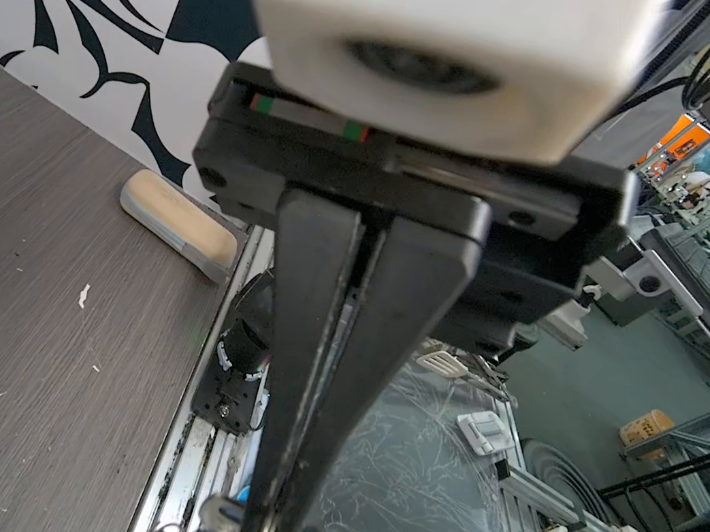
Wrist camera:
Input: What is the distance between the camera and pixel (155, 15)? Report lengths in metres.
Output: 0.64 metres
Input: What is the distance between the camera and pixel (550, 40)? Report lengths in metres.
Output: 0.04 metres
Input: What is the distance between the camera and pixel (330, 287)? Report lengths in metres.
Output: 0.10 metres
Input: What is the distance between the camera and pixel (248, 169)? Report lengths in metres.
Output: 0.11 metres
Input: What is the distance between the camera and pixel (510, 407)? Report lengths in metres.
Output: 0.91 metres
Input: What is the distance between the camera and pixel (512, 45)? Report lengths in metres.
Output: 0.04 metres
